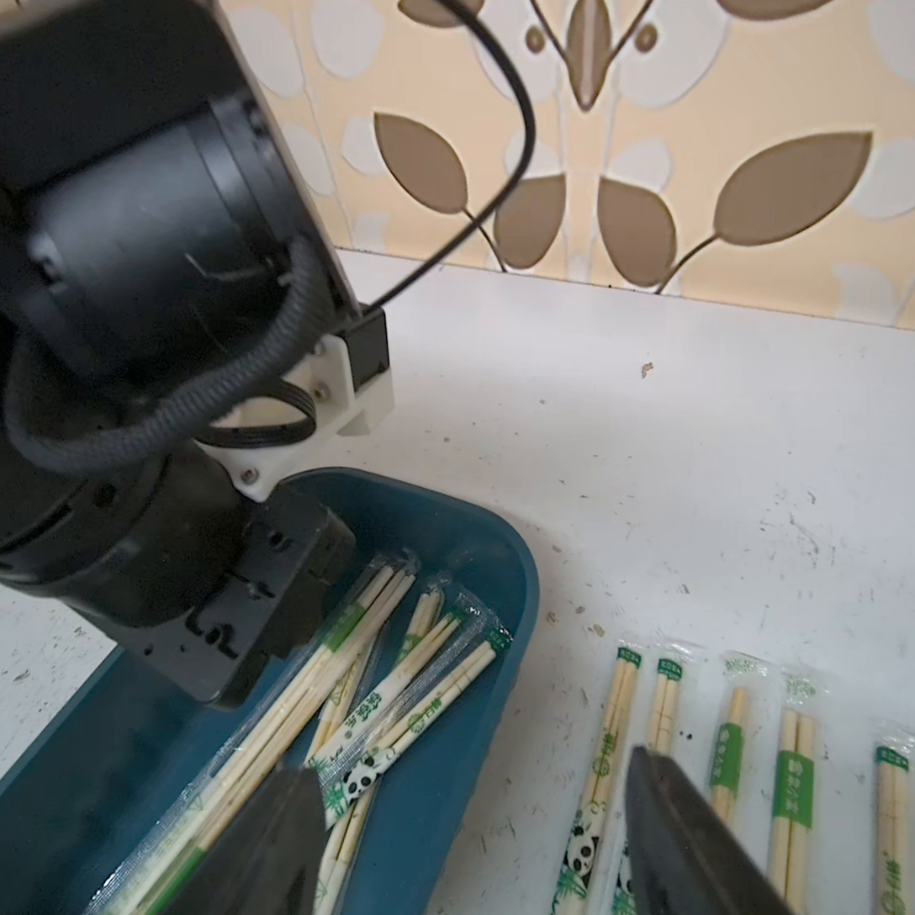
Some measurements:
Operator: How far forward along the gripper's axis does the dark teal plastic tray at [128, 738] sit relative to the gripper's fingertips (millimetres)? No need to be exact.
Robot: Approximately 119 mm.
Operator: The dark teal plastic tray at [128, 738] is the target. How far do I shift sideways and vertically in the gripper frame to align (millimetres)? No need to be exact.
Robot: You'd move 156 mm to the left and 128 mm down.
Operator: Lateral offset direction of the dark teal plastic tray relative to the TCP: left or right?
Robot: Left, no doubt.
